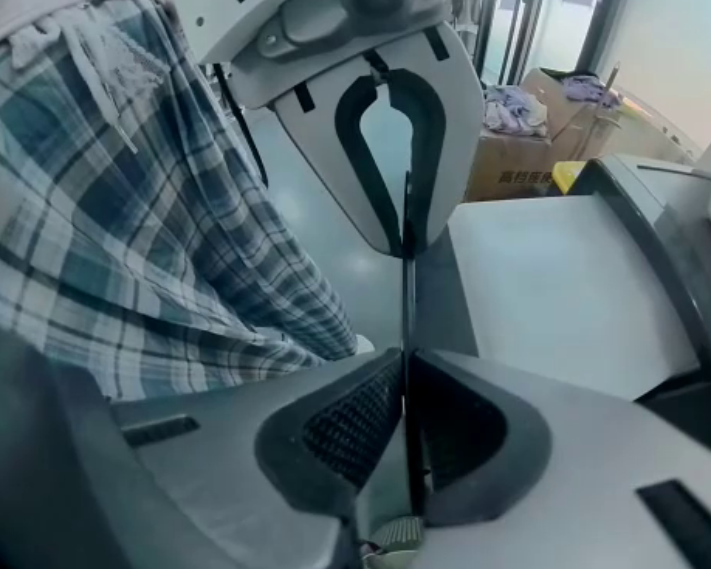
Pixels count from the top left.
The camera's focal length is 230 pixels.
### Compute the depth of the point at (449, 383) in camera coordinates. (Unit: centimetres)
approx. 8.1 centimetres

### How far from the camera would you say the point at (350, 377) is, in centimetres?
approx. 8.8 centimetres

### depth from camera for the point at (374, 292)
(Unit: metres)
approx. 1.003 metres

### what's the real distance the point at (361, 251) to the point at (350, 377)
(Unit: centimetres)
approx. 102.8 centimetres

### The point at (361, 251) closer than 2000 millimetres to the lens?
yep

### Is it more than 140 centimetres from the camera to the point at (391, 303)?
nope

